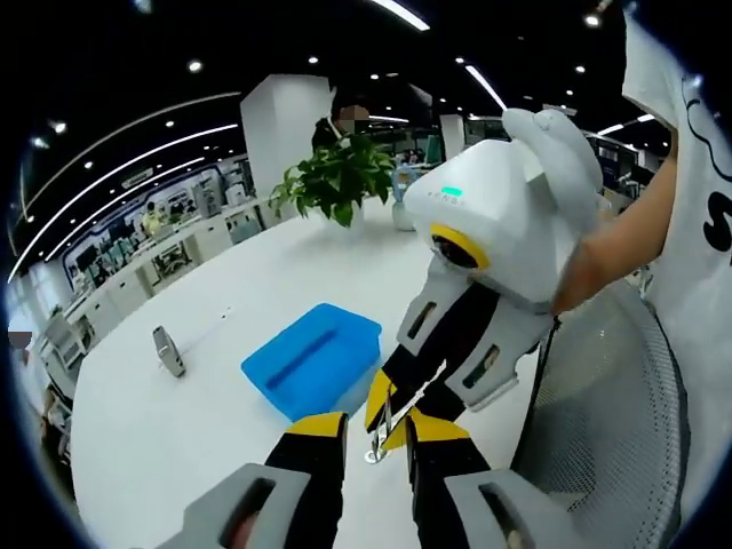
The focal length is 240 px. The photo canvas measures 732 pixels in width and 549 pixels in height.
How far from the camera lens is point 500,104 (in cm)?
368.7

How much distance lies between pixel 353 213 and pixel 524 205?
2.320 ft

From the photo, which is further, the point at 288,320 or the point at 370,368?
the point at 288,320

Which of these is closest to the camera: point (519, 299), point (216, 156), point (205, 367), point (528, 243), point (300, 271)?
point (528, 243)

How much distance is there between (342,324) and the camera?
0.37 metres

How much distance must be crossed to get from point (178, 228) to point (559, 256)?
4376mm

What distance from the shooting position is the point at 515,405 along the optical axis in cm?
23.7

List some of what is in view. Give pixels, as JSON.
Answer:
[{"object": "tweezers", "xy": [386, 426]}]

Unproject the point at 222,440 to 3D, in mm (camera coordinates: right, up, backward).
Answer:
(-208, -193, -226)

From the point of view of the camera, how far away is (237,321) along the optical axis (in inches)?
17.69

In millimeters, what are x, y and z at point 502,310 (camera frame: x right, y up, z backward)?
(64, -8, -114)

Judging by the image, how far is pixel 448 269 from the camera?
143 millimetres

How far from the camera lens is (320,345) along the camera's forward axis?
365 millimetres

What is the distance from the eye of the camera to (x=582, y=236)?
66 millimetres

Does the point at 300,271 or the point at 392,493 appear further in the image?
the point at 300,271

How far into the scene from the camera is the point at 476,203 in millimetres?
69

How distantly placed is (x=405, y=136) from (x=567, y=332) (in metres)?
6.13

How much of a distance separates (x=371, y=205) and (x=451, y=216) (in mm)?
1144
